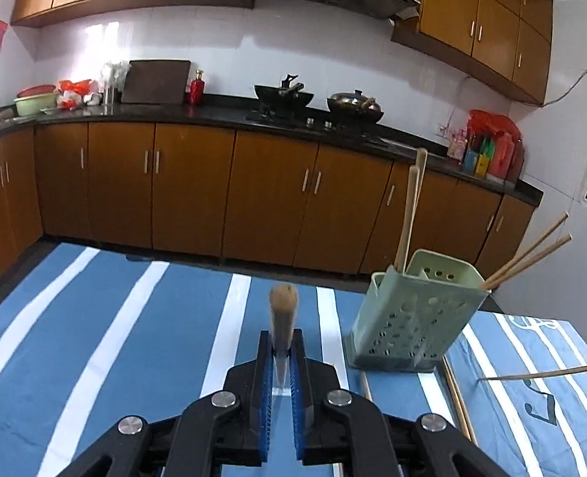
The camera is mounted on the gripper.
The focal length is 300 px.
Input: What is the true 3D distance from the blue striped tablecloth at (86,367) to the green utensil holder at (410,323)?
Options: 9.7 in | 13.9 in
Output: 13.9 in
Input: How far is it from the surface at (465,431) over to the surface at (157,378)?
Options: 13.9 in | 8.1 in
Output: 13.9 in
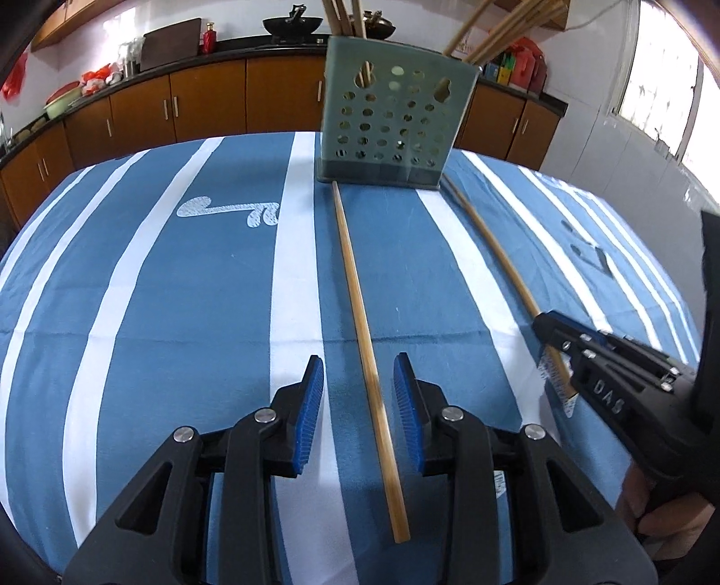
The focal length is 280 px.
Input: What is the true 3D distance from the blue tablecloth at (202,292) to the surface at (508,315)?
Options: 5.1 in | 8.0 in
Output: 8.0 in
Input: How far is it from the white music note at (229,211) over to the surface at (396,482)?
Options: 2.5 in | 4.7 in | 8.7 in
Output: 8.7 in
